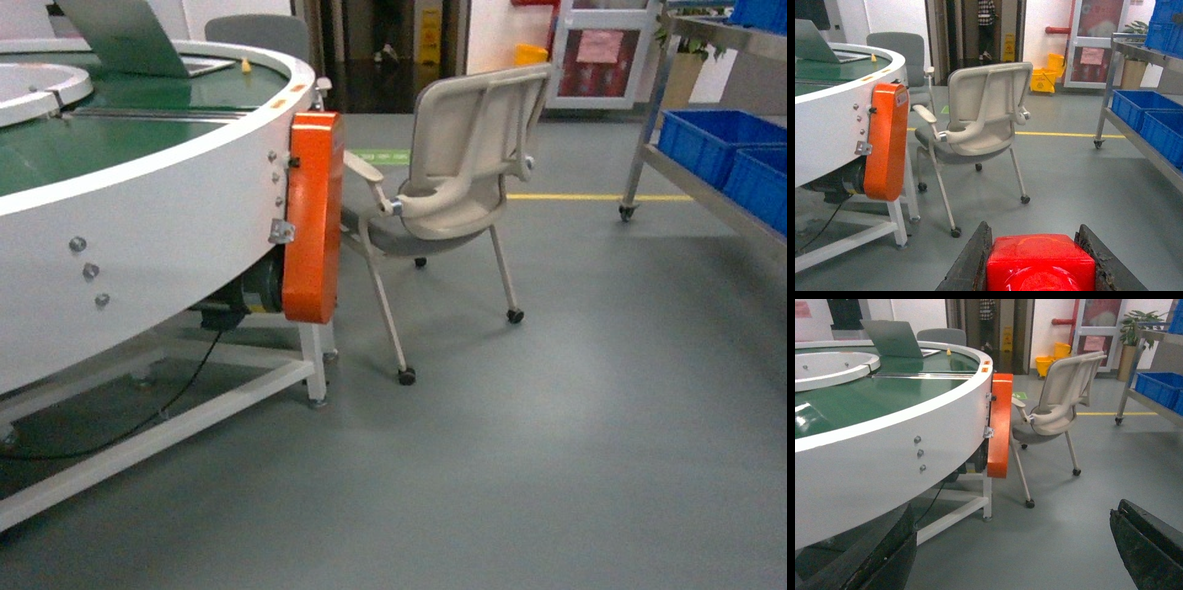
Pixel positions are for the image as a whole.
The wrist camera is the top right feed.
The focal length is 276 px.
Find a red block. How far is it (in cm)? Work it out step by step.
Position in the image: (1039, 274)
Edge pixels: (987, 281), (1094, 281)
Span in pixels = 1094 - 987 = 107 px
Real span ≈ 2.9 cm
Depth = focal length × real span / span in pixels = 276 × 2.9 / 107 = 7.5 cm
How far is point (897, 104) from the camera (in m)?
1.01
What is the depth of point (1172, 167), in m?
1.44
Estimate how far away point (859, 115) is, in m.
0.94
